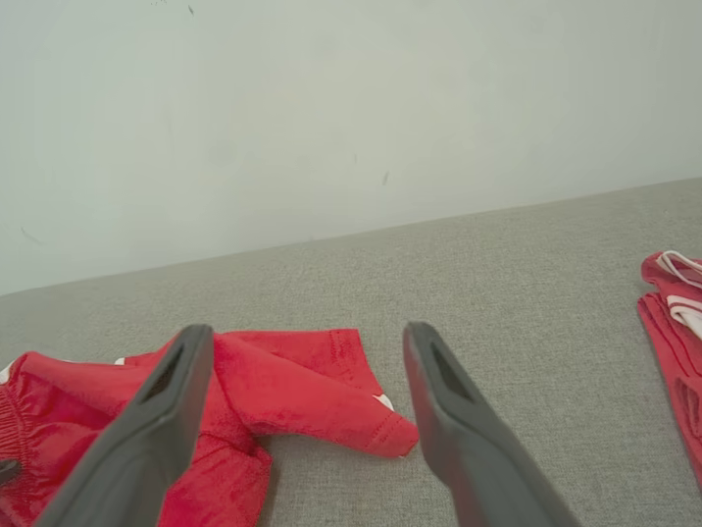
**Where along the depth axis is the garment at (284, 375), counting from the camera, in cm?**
Approximately 23.9 cm.

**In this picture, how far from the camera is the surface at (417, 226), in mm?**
Close to 464 mm.

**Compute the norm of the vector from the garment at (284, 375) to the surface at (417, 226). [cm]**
Looks like 26.1 cm.

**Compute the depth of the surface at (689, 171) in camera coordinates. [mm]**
Looks like 566 mm.

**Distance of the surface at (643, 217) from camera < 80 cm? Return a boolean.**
True

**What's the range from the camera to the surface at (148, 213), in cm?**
66.9 cm, roughly.

